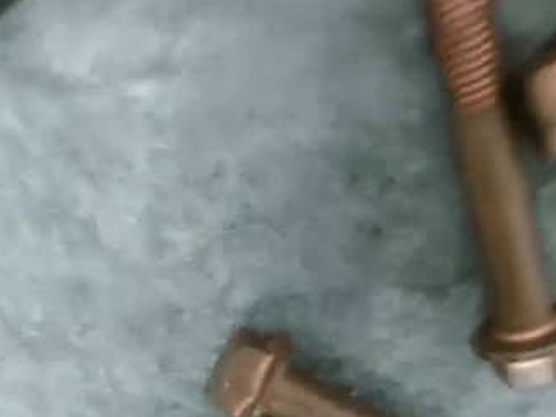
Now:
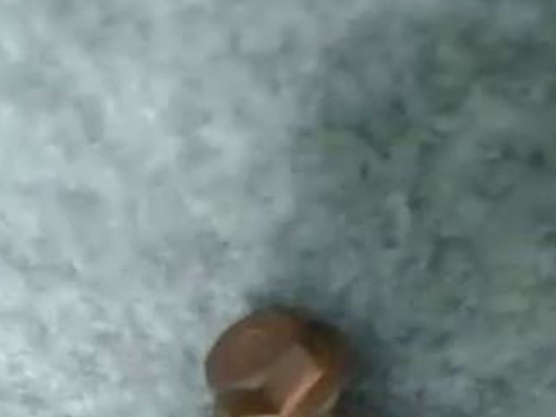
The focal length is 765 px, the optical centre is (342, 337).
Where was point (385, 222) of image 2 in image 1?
[288, 281]
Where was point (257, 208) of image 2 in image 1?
[203, 281]
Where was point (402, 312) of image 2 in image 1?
[308, 348]
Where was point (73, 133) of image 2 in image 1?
[75, 240]
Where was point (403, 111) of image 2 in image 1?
[293, 206]
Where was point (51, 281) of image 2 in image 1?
[51, 354]
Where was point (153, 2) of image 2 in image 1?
[132, 151]
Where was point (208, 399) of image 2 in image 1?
out of view
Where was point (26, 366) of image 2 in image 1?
out of view
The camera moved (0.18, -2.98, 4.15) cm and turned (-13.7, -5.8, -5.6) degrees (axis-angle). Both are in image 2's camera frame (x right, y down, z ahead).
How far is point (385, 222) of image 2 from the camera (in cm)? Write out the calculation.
Match in image 1: (288, 281)
Lens distortion: small
Without the rotation = (288, 281) rotated by (13.7, 5.8, 5.6) degrees = (380, 89)
Parallax in y = 89 - 222 = -133 px
Pixels from centre = 89 - 337 = -248 px
Depth = (focal length * move down - pixels from centre * move ahead) / parallax = (765 * (-2.98) - (-248) * 4.15) / (-133) = (-2279.7 - (-1029.2)) / (-133) = -1250.5 / (-133) = 9.4 cm
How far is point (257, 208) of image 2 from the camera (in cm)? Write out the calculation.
Match in image 1: (203, 281)
Lens distortion: small
Without the rotation = (203, 281) rotated by (13.7, 5.8, 5.6) degrees = (293, 82)
Parallax in y = 82 - 208 = -126 px
Pixels from centre = 82 - 337 = -255 px
Depth = (focal length * move down - pixels from centre * move ahead) / parallax = (765 * (-2.98) - (-255) * 4.15) / (-126) = (-2279.7 - (-1058.25)) / (-126) = -1221.45 / (-126) = 9.7 cm
